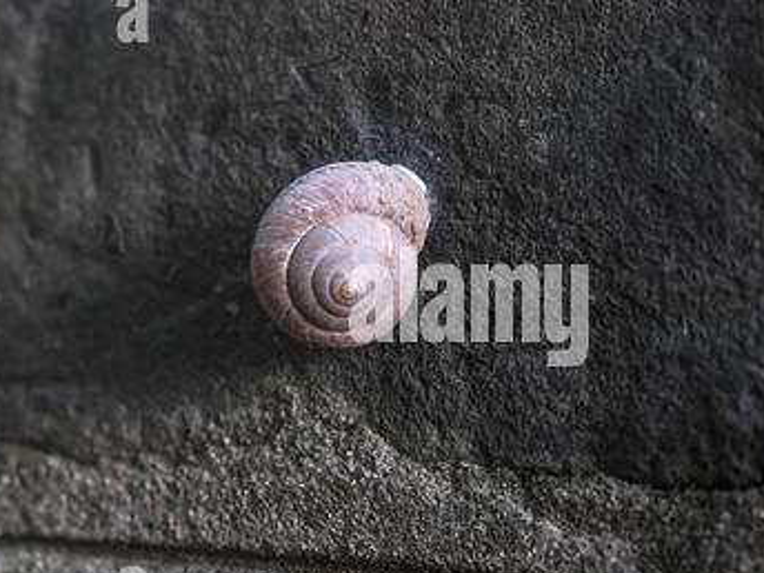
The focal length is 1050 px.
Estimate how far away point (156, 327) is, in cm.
12.4
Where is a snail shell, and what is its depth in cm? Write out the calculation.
Pixel: (340, 252)
Endpoints: (289, 334), (398, 165)
Span in the image = sqrt((398 - 289)^2 + (334 - 165)^2) = 201 px
Physical span ≈ 2.1 cm
Depth = focal length * physical span / span in the image = 1050 * 2.1 / 201 = 11.0 cm
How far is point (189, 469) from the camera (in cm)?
12.2
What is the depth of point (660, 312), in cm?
11.3
